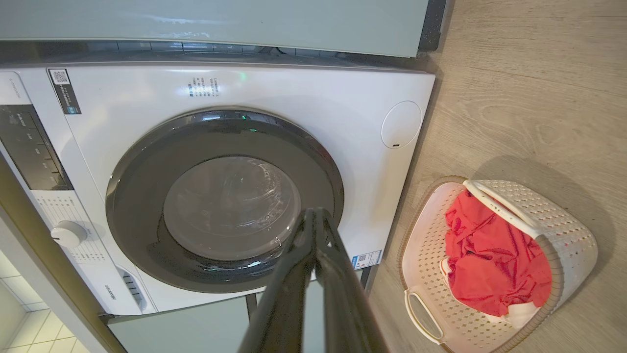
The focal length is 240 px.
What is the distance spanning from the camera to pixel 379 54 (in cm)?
48.4

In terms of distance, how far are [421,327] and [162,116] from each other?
0.600 meters

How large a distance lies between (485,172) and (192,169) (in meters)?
0.577

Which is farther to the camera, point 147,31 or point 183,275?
point 183,275

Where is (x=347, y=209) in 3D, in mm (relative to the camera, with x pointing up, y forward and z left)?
(-91, 641, -94)

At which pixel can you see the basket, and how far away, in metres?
(564, 231), 0.280 metres

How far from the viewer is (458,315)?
0.446 meters

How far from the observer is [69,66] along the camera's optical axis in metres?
0.354

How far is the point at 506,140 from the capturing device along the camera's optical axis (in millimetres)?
427

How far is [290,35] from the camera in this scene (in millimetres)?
425

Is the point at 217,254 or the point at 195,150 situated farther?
the point at 217,254

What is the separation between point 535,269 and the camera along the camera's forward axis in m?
0.340

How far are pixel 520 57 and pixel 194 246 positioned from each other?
29.71 inches

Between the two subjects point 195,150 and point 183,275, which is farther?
point 183,275

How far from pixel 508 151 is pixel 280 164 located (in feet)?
1.393

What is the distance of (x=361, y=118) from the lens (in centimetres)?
52.5

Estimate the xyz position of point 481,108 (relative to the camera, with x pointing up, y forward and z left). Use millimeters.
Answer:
(130, 468, -335)

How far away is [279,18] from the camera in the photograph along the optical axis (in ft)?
1.342
